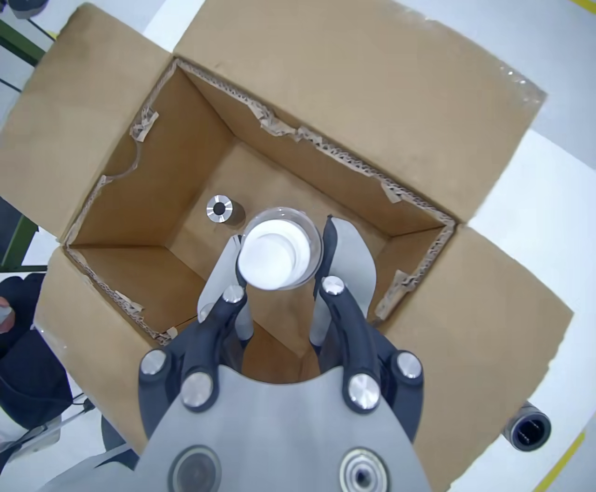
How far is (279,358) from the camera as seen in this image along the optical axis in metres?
0.287

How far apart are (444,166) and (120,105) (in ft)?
0.963

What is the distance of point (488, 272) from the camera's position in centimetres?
15.1

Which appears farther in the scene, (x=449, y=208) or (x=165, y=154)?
(x=165, y=154)

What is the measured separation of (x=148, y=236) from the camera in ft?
1.054

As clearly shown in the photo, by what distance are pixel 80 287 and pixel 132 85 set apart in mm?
205

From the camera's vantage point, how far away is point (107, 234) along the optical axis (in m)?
0.258

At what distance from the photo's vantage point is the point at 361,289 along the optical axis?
0.091 metres

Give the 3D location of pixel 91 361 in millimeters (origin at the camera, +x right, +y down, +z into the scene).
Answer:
(-200, 131, 208)

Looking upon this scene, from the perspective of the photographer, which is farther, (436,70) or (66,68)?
(66,68)

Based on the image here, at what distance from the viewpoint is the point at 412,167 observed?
0.526 ft

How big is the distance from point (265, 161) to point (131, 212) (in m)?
0.195

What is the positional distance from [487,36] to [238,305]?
593 millimetres

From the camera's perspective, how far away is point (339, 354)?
71mm

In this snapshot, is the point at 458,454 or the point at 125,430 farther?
the point at 125,430

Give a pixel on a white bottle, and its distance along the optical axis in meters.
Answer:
(277, 254), 0.089 meters

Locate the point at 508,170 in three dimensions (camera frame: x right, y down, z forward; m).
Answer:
(0.312, -0.088, 0.290)

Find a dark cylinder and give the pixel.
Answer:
(525, 427)

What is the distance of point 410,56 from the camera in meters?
0.160
